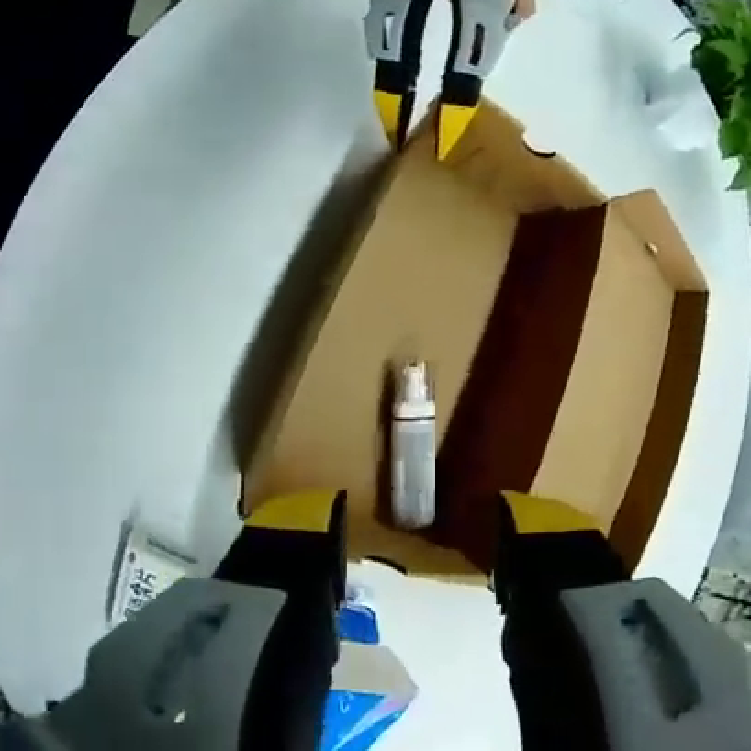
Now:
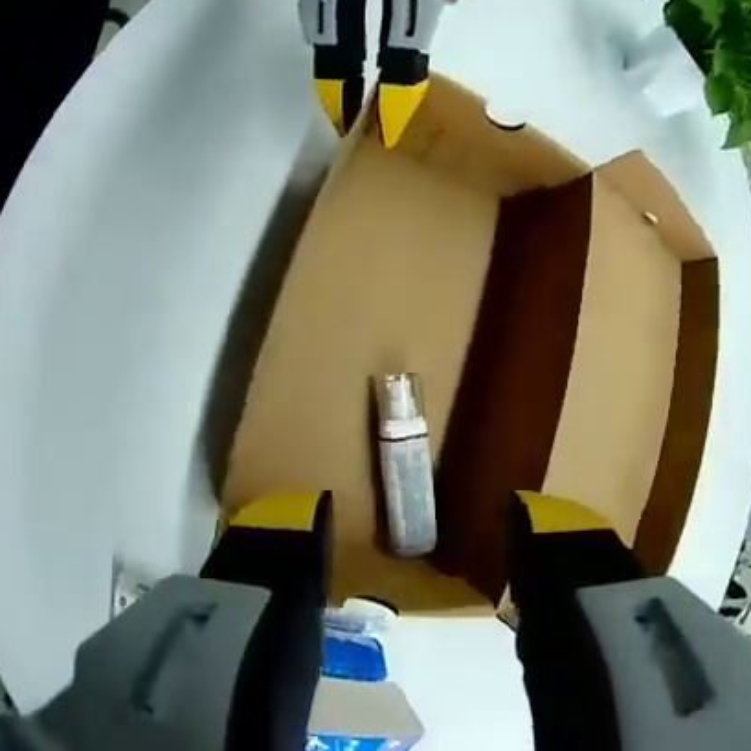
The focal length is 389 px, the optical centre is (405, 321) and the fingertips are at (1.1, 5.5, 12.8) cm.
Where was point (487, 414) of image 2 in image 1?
[488, 409]
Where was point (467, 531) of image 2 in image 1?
[464, 510]
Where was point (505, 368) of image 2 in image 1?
[509, 369]
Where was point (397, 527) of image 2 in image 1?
[398, 500]
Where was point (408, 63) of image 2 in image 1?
[468, 87]
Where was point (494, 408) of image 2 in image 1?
[496, 404]
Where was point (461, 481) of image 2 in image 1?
[461, 466]
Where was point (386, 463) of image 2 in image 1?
[395, 441]
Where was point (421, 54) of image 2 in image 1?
[479, 80]
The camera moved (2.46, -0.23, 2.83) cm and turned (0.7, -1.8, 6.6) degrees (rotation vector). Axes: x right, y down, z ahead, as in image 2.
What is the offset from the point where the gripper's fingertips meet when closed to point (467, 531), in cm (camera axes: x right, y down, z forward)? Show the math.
In image 1: (464, 510)
Lens distortion: significant, but it mostly cancels in the depth
Corrected for the turn = (464, 510) rotated by (-0.7, 1.8, -6.6) degrees = (499, 508)
Shift in x = 499 - 467 = 32 px
Pixels from centre = 499 - 405 = 94 px
Depth = (focal length × move right - pixels from centre × move ahead) / shift = (389 × 2.46 - 94 × 2.83) / 32 = (956.94 - 266.02) / 32 = 690.92 / 32 = 21.6 cm
Right of the camera ≈ 3.9 cm
Down from the camera ≈ 13.2 cm
Offset = (right, down, depth) - fingertips = (3.9, 13.2, 21.6) - (1.1, 5.5, 12.8) = (2.8, 7.7, 8.8) cm
Would closing now pinch that exact spot? no
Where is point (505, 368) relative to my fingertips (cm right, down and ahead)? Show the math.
In image 1: (509, 369)
Lens distortion: small
Corrected for the turn = (509, 369) rotated by (-0.7, 1.8, -6.6) degrees = (528, 361)
Shift in x = 528 - 505 = 23 px
Pixels from centre = 528 - 405 = 123 px
Depth = (focal length × move right - pixels from centre × move ahead) / shift = (389 × 2.46 - 123 × 2.83) / 23 = (956.94 - 348.09) / 23 = 608.85 / 23 = 26.5 cm
Right of the camera ≈ 7.1 cm
Down from the camera ≈ 3.3 cm
Offset = (right, down, depth) - fingertips = (7.1, 3.3, 26.5) - (1.1, 5.5, 12.8) = (6.0, -2.2, 13.7) cm
Would closing now pinch that exact spot? no
